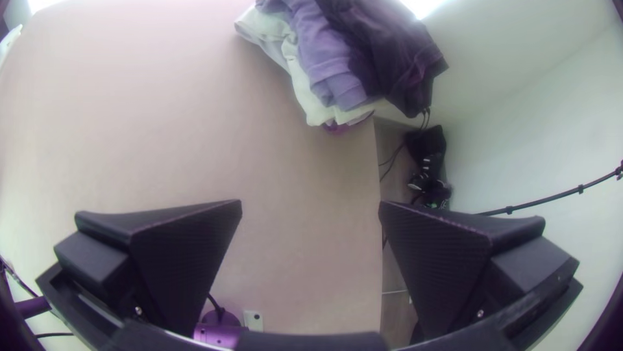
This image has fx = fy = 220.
What is the distance between the camera and point column 468, row 13? A rough figure will do. about 58cm
Give me the range from the camera to point column 389, row 283. A rough figure will do. about 118cm
checking depth order, point column 347, row 173 or point column 373, row 106 nearer the camera? point column 373, row 106
How far is point column 373, row 106 from point column 202, row 143? A rough figure will do. about 25cm
which of point column 422, row 292 and point column 202, row 143 does the camera see from farther away point column 202, row 143
camera to point column 343, row 292 distance pls
A rough figure will do. about 29cm
If you stretched a string from point column 347, row 173 straight to point column 422, row 292, how long would it be? A rough figure will do. about 29cm
How far is point column 389, row 283 to point column 468, row 13? A rough figure will do. about 151cm
